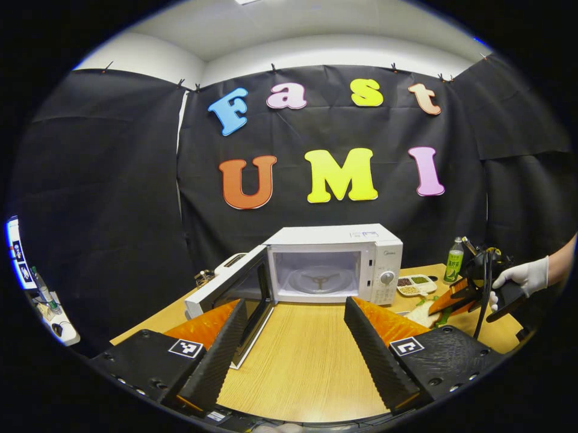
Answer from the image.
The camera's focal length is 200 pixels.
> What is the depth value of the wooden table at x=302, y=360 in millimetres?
307
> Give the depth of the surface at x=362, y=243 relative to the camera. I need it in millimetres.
476
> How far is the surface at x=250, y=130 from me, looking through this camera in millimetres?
901
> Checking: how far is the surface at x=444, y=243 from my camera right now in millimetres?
768
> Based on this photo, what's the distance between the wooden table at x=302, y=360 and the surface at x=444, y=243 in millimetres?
939
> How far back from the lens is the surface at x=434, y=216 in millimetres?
777
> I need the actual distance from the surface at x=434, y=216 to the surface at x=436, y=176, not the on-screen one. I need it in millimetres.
238
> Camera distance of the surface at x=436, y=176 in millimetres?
749
